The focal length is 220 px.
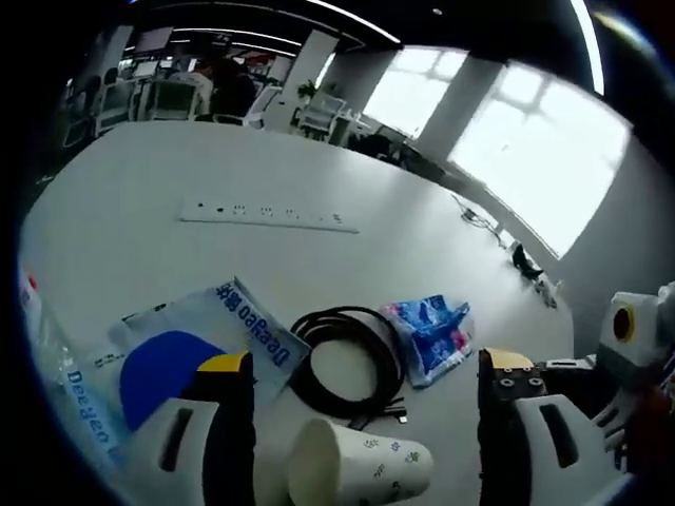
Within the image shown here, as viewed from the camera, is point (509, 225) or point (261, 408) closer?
point (261, 408)

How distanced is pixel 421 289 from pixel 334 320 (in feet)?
0.58

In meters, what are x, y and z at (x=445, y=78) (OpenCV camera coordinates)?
(1.225, -2.576, 2.214)

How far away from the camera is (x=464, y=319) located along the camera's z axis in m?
0.31

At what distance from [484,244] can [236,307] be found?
2.762ft

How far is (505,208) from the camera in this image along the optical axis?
1.84 meters

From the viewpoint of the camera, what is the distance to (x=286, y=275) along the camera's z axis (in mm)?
243

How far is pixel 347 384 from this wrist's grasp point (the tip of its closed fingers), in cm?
8.3

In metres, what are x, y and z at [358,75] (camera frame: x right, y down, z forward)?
(-0.026, -3.911, 3.545)

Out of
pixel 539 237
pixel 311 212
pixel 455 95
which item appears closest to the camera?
pixel 311 212

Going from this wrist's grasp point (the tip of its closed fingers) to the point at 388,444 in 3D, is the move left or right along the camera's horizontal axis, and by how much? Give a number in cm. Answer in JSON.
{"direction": "right", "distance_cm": 2.1}

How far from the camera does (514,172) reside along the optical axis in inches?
69.46

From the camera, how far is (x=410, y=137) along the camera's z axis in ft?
9.26

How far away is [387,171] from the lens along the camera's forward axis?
2.836ft

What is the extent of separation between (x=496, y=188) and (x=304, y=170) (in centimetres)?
220.4

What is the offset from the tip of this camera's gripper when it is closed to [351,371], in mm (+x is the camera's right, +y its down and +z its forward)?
(-4, 54, 67)

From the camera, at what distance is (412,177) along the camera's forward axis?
40.48 inches

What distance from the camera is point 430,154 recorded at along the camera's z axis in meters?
2.56

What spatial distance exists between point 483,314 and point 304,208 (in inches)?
15.23

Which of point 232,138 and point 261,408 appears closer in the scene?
point 261,408

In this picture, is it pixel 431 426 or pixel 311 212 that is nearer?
pixel 431 426

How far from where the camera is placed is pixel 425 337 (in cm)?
22.2

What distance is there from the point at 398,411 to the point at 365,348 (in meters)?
0.07

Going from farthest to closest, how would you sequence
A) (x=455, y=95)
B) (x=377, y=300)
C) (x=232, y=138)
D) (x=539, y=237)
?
(x=455, y=95) → (x=539, y=237) → (x=232, y=138) → (x=377, y=300)

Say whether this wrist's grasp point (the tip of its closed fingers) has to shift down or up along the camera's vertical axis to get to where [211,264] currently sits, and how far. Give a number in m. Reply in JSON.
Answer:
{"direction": "up", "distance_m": 0.046}

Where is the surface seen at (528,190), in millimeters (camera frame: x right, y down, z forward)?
(1677, -689, 1664)

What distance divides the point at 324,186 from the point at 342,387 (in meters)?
0.41
